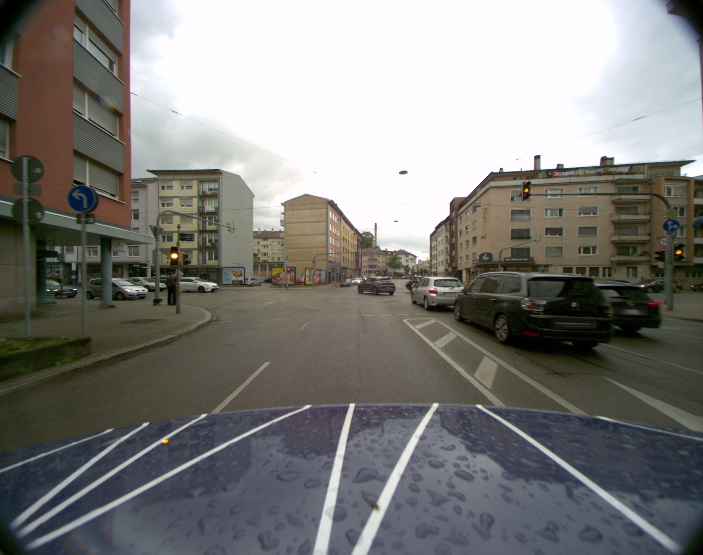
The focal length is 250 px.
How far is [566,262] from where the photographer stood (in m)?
35.5

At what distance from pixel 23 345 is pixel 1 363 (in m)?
0.90

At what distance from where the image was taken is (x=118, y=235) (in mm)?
10884

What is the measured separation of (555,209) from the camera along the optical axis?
35926mm

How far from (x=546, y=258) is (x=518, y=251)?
376cm

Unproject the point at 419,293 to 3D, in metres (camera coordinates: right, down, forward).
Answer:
(3.23, 0.65, 11.92)

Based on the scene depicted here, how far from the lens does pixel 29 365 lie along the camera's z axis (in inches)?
158

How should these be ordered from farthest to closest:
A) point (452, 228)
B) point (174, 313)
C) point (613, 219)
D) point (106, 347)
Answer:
point (452, 228)
point (613, 219)
point (174, 313)
point (106, 347)

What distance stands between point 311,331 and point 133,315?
8.46 m

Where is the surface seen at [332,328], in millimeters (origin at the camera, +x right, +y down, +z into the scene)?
(-689, 1596, 8202)

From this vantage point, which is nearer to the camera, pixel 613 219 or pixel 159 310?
pixel 159 310

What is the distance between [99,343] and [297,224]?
50.9m

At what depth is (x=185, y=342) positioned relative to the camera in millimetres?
7079

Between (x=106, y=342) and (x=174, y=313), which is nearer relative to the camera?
(x=106, y=342)

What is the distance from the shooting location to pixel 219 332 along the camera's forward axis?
27.0 feet

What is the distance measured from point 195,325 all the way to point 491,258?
1475 inches

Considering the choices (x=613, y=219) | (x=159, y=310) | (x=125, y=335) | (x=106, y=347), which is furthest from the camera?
(x=613, y=219)

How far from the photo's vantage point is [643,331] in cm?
571

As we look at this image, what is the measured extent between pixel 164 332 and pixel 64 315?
5.37 m

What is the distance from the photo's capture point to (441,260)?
7024 centimetres

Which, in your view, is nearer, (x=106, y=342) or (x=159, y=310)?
(x=106, y=342)

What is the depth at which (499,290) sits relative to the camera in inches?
233

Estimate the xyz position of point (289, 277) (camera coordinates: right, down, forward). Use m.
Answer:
(-9.78, -0.38, 38.25)
